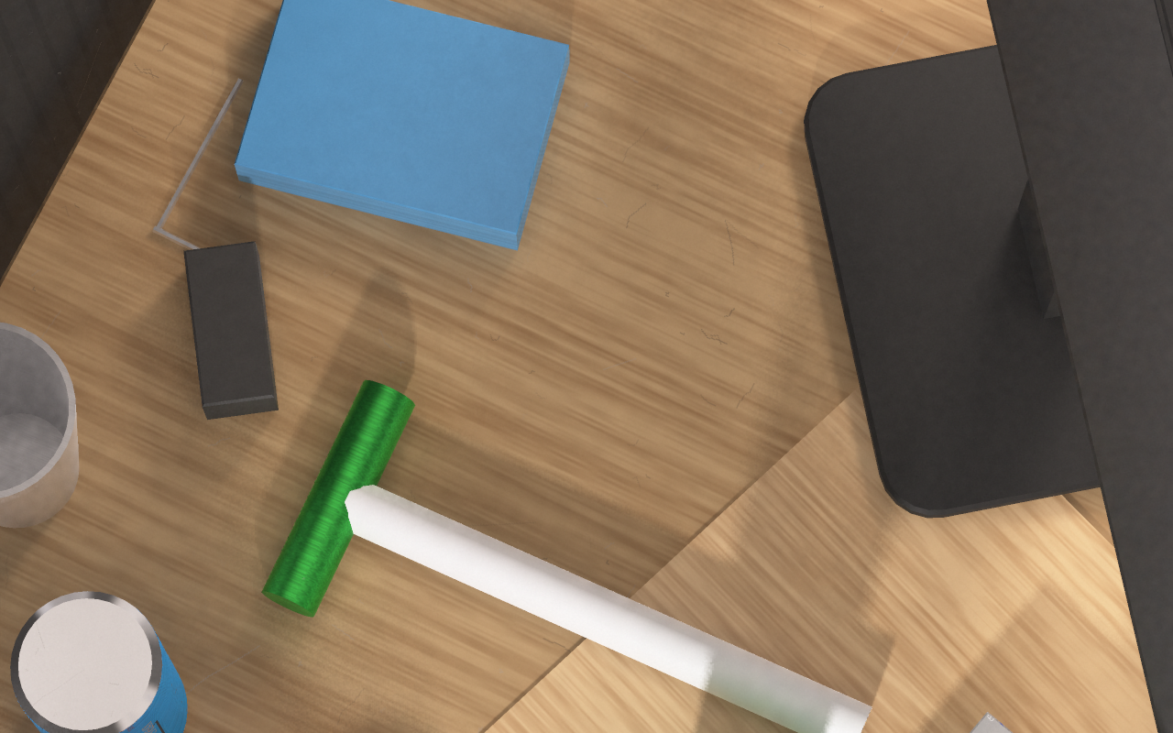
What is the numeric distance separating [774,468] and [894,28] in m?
0.226

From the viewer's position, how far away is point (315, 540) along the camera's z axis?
1905 millimetres

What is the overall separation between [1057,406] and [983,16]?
199 mm

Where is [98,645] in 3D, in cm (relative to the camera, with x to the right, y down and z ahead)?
(-21.1, 12.1, 179.7)

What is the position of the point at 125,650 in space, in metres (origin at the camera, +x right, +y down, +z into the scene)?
(-0.200, 0.123, 1.797)

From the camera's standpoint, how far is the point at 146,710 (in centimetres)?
179.5

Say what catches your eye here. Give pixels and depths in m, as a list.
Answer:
- box (404, 115): 1.956 m
- hammer (519, 578): 1.901 m

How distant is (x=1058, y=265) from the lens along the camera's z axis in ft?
5.943

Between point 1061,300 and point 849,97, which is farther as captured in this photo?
point 849,97

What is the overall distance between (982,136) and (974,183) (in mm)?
24

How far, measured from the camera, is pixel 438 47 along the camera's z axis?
196.5 centimetres

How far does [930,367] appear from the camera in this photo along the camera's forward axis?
76.42 inches

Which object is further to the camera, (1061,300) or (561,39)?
(561,39)

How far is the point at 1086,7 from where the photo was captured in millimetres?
1628

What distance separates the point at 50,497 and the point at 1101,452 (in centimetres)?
47.6

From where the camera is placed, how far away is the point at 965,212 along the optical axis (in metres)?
1.960

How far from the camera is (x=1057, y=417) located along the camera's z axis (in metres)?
1.935
